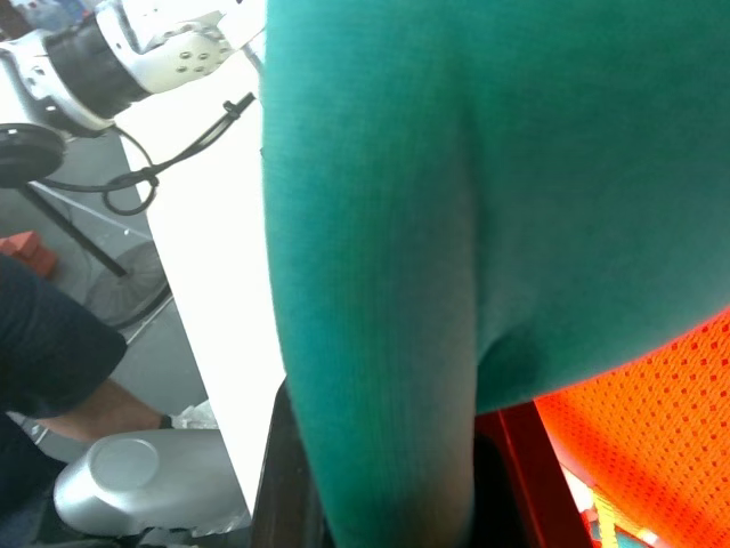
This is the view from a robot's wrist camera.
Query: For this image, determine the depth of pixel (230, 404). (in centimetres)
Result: 31.4 centimetres
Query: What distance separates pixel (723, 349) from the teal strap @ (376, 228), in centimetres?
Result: 18.8 centimetres
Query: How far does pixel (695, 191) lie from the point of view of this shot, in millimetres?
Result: 61 millimetres
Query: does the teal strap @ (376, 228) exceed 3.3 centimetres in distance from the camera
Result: Yes
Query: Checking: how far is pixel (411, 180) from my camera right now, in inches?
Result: 2.0 inches
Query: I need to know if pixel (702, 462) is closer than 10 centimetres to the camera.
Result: No
